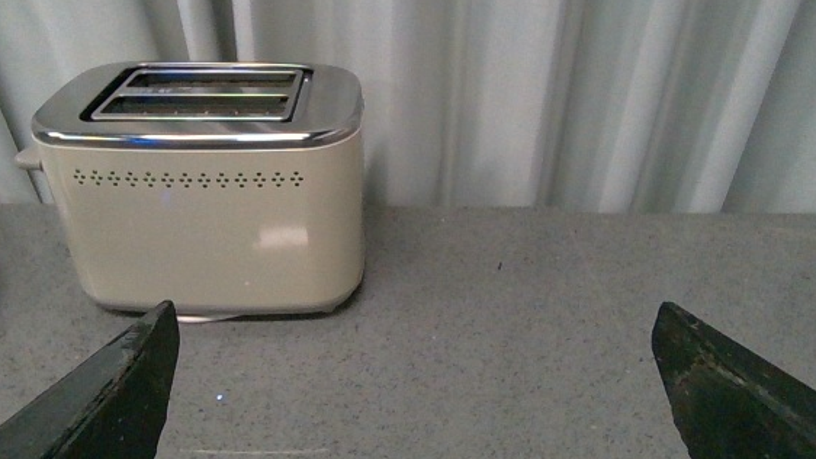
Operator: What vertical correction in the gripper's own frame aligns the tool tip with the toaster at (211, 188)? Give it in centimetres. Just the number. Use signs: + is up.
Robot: -14
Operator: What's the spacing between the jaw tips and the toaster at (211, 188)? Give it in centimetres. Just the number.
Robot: 34
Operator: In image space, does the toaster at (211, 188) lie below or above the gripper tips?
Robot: above
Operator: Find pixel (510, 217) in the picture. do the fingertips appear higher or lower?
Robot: lower
